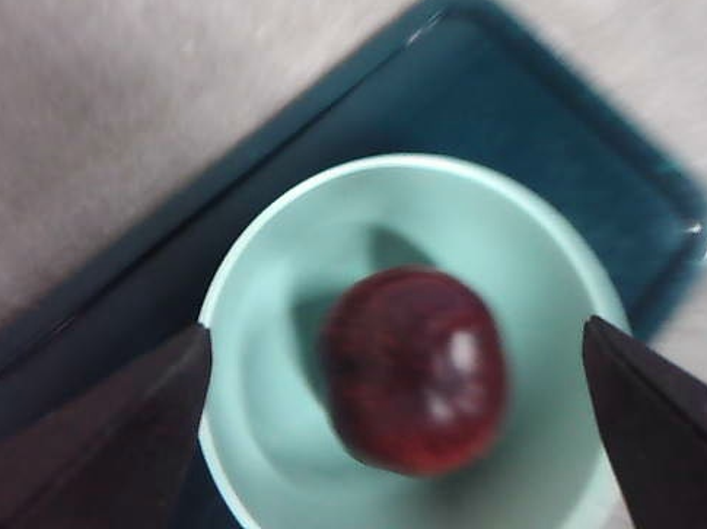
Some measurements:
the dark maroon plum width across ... 5.3 centimeters.
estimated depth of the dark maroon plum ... 18.5 centimeters.
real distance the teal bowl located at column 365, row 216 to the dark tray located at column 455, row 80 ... 8.6 centimeters.
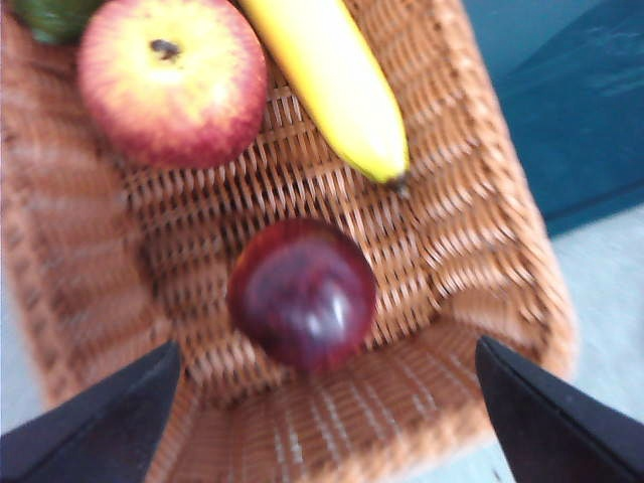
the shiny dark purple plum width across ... 5.7 centimeters.
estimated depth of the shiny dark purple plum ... 16.5 centimeters.
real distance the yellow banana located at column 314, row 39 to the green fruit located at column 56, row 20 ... 10.4 centimeters.
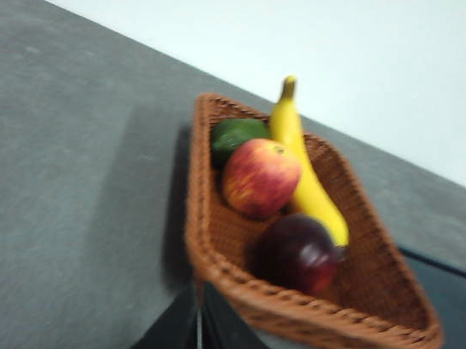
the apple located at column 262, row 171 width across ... 6.6 centimeters.
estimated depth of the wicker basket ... 31.2 centimeters.
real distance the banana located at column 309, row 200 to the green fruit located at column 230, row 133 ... 10.5 centimeters.
